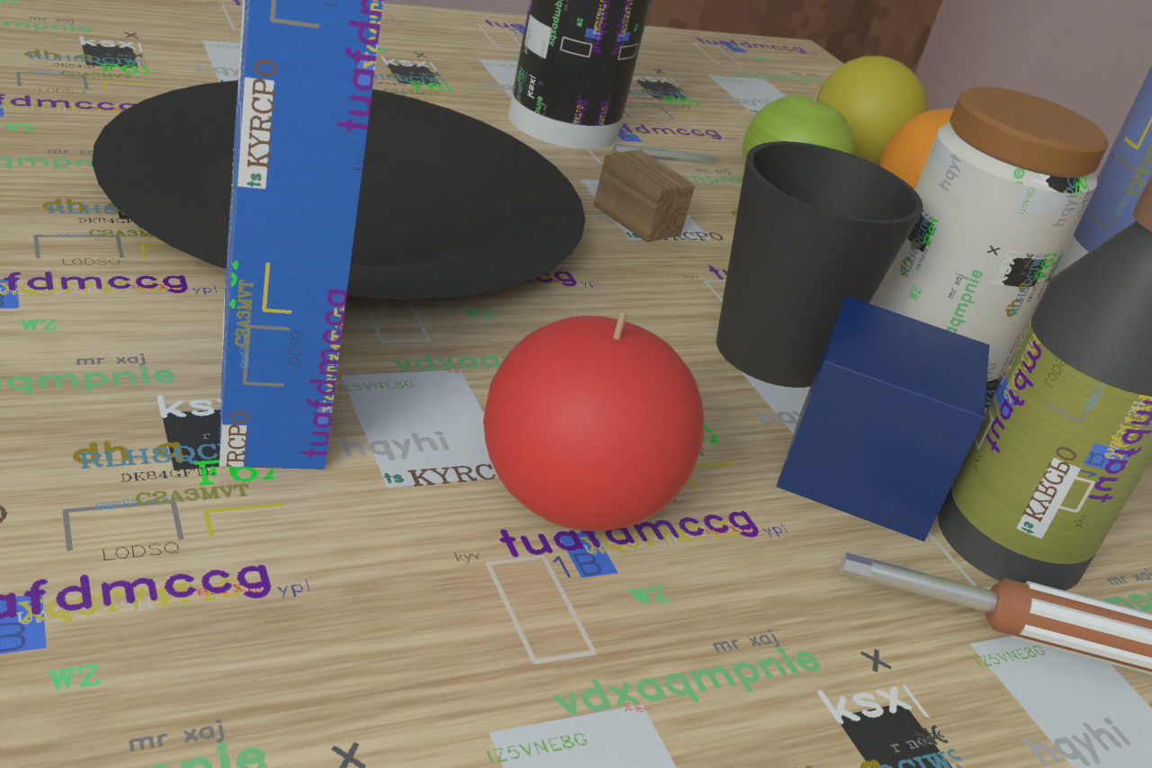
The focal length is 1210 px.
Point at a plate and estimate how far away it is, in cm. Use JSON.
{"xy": [414, 200], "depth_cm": 61.7}
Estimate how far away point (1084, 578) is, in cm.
47.5
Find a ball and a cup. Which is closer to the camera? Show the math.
Ball: at (874, 101), depth: about 75.2 cm
Cup: at (805, 254), depth: about 50.4 cm
Compare the depths: 50.4 < 75.2
Closer: cup
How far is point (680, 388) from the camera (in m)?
0.407
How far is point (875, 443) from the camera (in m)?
0.459
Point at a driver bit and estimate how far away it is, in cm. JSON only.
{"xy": [670, 155], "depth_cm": 74.2}
